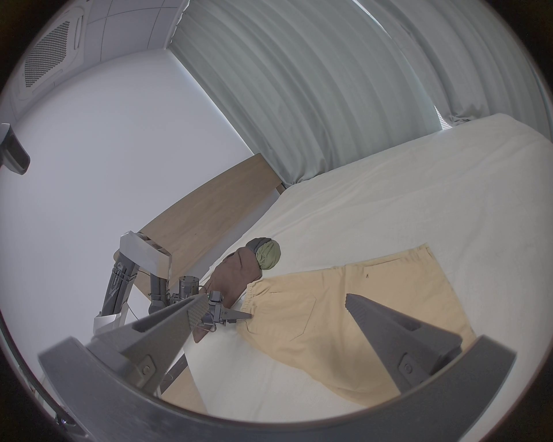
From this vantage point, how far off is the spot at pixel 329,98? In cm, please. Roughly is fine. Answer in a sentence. The photo places the spot at pixel 329,98 at a depth of 83 centimetres.
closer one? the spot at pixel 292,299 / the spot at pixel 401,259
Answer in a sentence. Of the spot at pixel 292,299 and the spot at pixel 401,259, the one in front from the camera's view is the spot at pixel 401,259.
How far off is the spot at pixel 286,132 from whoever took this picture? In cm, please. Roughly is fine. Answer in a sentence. Measured from the camera, the spot at pixel 286,132 is 118 centimetres away.
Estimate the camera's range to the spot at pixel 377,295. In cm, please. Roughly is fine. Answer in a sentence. The scene depth at the spot at pixel 377,295 is 23 centimetres.
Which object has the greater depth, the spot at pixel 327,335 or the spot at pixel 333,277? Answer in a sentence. Between the spot at pixel 327,335 and the spot at pixel 333,277, the more distant from the lens is the spot at pixel 333,277.
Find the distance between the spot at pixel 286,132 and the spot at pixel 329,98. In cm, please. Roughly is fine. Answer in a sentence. The 3D distance between the spot at pixel 286,132 and the spot at pixel 329,98 comes to 46 centimetres.
